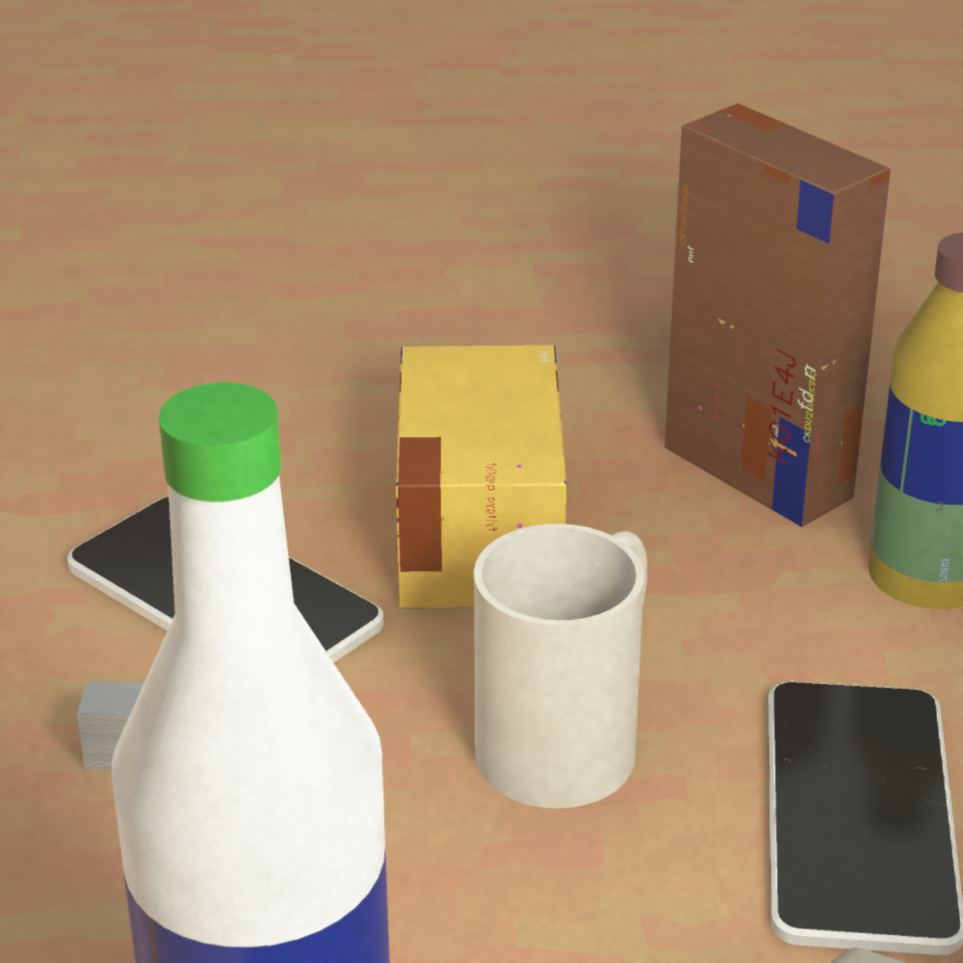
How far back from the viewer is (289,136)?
1386 mm

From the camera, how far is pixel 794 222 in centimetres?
95.6

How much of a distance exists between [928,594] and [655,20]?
684 millimetres

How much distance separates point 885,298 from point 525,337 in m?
0.20

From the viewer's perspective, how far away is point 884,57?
1.49 meters

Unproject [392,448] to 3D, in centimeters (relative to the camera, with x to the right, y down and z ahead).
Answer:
(-4.4, -1.7, 108.8)

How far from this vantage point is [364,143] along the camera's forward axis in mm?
1377

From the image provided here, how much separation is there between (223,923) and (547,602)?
1.033 ft

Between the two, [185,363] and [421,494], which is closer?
[421,494]

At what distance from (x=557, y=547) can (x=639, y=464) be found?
20.7 cm

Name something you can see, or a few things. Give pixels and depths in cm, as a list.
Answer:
- bottle (245, 729): 58.0 cm

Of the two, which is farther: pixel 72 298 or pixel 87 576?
pixel 72 298

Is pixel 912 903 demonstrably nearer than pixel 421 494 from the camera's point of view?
Yes

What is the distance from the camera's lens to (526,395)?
1.00 meters

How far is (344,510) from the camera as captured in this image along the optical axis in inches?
41.06

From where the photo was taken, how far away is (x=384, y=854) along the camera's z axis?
0.64 meters

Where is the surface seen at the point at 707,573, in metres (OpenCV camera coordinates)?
(0.103, 0.042, 1.001)

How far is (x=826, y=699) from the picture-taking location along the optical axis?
91.4 cm
